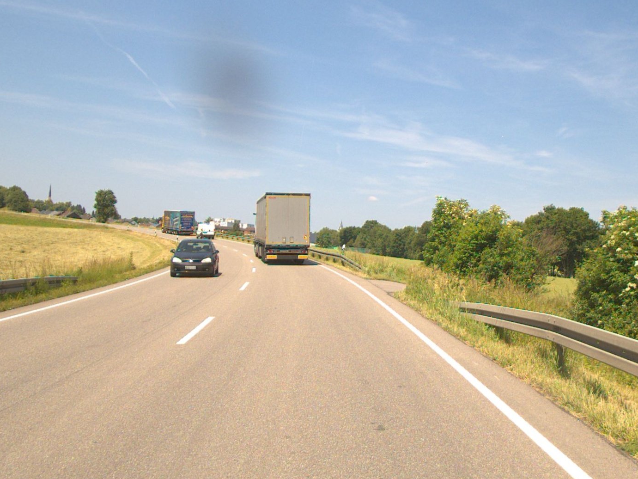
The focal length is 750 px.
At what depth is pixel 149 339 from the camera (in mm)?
11980

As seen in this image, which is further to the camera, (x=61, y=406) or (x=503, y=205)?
(x=503, y=205)

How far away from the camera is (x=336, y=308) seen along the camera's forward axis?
17.1 m

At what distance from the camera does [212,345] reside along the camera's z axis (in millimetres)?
11152

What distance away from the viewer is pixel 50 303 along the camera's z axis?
1829 cm

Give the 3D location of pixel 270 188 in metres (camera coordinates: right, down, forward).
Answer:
(-2.69, -2.70, 41.86)

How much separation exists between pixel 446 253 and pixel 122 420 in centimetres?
2790

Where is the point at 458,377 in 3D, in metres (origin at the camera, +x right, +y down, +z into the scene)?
(1.59, 1.50, 8.39)

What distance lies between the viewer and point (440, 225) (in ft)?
116

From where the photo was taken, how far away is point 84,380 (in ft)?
27.5

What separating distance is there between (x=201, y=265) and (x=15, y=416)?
24396 mm

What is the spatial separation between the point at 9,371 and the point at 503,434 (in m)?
6.01

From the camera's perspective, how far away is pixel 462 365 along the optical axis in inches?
363

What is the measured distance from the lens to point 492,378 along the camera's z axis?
27.6 ft

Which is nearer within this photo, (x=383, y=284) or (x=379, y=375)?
(x=379, y=375)

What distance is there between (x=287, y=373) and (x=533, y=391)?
287 cm

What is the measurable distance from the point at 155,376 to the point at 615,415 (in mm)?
4977

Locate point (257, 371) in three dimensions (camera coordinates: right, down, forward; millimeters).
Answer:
(-733, 1508, 8968)

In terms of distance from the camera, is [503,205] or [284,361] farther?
[503,205]

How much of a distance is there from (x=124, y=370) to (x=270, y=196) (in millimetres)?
33307

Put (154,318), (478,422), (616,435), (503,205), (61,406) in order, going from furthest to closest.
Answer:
1. (503,205)
2. (154,318)
3. (61,406)
4. (478,422)
5. (616,435)

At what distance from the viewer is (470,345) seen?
11025mm

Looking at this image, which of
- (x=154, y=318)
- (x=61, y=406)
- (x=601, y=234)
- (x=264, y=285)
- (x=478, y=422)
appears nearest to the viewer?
(x=478, y=422)
